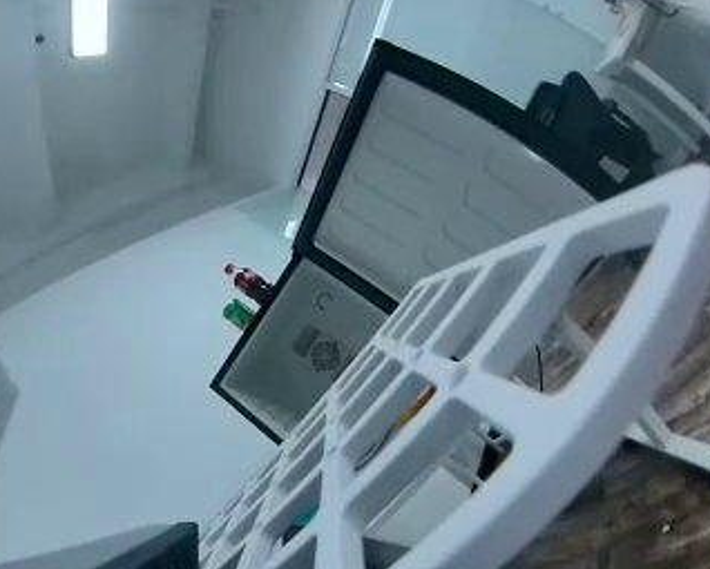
**depth of the spot at (119,190)
Measure in centimetres.**
approximately 226.1cm

**Find the depth of the spot at (519,143). Measure in centimetres.**
approximately 52.4cm

**How far is the spot at (30,340) from me, looking through this camera? Measure in centimetres.**
approximately 110.5cm

**Does the spot at (219,425) fall at a range of less than 80cm from the camera? (yes/no)**
no

